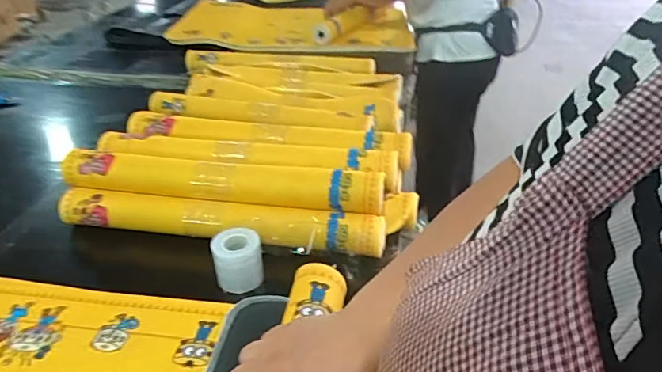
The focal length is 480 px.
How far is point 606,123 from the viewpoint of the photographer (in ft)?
0.68

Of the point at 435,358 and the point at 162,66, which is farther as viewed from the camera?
the point at 162,66

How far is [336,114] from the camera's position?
3.243ft

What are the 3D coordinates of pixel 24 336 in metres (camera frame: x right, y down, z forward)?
(-0.343, 0.169, 0.533)

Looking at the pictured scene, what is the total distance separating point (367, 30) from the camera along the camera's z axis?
67.79 inches

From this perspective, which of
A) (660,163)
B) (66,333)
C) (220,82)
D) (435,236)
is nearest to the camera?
(660,163)

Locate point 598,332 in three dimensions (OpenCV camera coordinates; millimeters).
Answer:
(91, 50, 163)

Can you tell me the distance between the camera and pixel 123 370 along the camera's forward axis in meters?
0.50

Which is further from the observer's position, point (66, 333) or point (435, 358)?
point (66, 333)

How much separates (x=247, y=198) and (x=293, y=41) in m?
1.03

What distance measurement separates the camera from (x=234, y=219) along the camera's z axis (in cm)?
72.3

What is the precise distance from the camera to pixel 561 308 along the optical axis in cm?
18.0

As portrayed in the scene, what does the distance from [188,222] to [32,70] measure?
1102 mm

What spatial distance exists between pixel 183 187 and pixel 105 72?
89.9 cm

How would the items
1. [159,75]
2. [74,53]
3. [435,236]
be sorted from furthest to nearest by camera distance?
[74,53], [159,75], [435,236]

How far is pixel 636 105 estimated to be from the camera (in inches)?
7.83

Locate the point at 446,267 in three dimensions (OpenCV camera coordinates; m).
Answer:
(0.063, 0.044, 0.259)

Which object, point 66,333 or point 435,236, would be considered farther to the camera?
point 66,333

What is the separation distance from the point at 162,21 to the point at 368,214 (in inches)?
56.65

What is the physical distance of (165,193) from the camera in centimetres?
74.7

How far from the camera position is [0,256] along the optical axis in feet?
2.44

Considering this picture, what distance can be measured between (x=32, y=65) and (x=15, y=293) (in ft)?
3.79

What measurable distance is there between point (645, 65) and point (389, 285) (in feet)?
0.85
